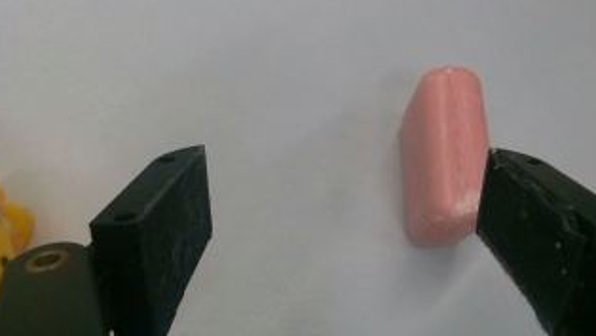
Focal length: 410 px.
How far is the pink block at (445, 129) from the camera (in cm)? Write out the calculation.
Actual span ~ 8.4 cm
Opposite edges: (445, 67), (445, 245)
Span in the image = 245 - 67 = 178 px
Distance = focal length * actual span / span in the image = 410 * 8.4 / 178 = 19.3 cm
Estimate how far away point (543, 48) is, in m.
0.260
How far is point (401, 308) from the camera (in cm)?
20.4
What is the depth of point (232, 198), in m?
0.222
